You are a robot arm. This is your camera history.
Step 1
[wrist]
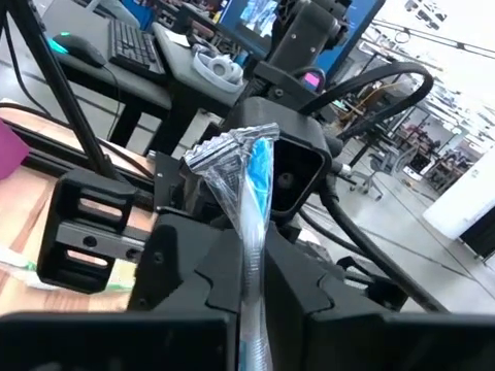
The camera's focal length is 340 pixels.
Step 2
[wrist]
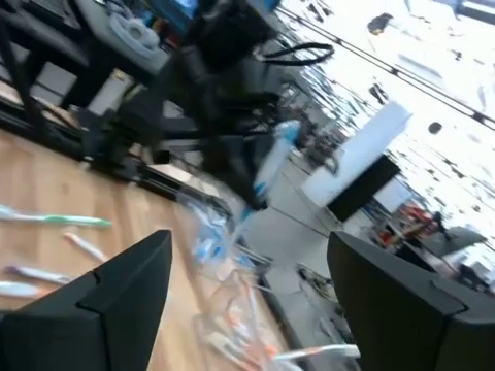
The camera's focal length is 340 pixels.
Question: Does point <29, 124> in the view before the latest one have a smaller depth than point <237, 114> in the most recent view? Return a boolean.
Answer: false

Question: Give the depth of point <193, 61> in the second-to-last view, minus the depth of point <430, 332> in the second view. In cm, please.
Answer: 99.0 centimetres

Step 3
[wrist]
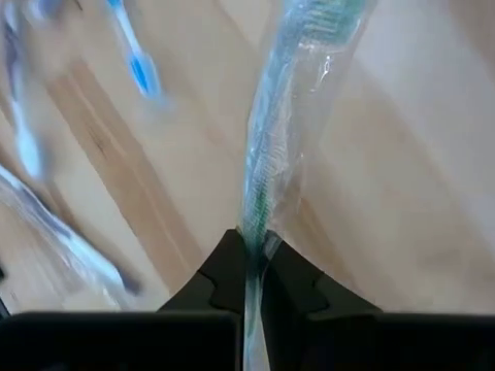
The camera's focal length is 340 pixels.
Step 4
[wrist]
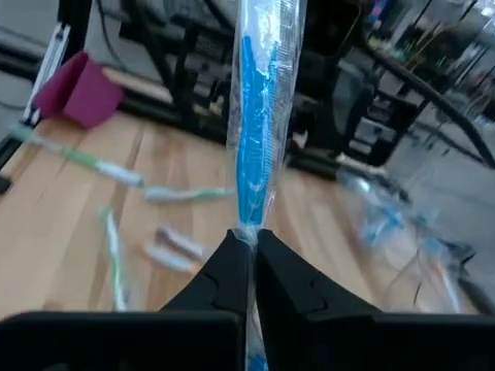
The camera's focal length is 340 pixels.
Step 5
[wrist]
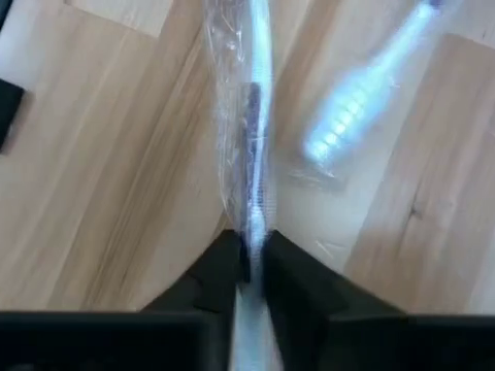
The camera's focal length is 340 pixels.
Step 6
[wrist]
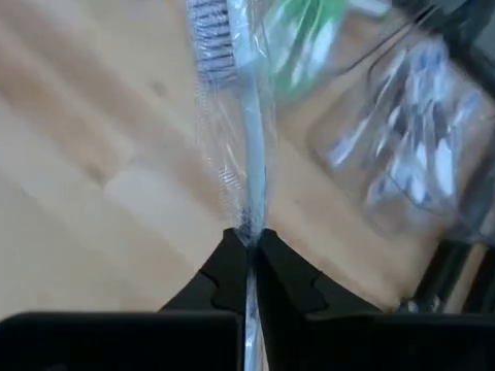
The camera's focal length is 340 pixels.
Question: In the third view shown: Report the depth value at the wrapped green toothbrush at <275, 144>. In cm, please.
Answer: around 19.9 centimetres

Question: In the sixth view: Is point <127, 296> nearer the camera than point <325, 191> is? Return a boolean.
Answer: true

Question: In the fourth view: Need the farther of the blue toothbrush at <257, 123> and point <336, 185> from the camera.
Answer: point <336, 185>

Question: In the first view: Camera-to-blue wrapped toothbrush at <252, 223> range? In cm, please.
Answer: around 10.2 centimetres

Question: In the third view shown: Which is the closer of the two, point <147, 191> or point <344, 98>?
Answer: point <344, 98>

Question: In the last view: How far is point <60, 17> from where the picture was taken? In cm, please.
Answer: around 28.1 centimetres

